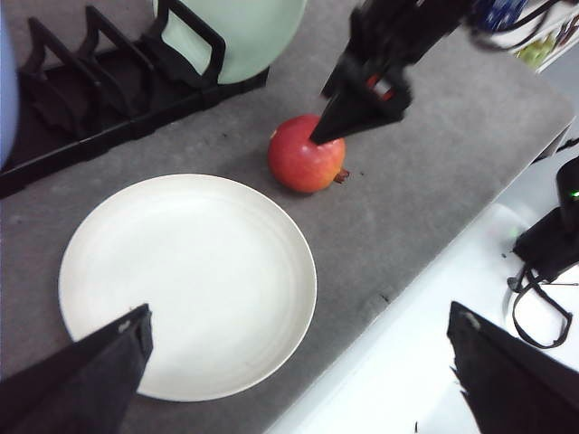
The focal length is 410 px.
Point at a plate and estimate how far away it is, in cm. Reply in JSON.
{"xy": [200, 248], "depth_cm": 37.7}
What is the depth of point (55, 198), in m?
0.368
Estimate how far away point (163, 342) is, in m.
0.322
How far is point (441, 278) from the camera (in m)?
0.445
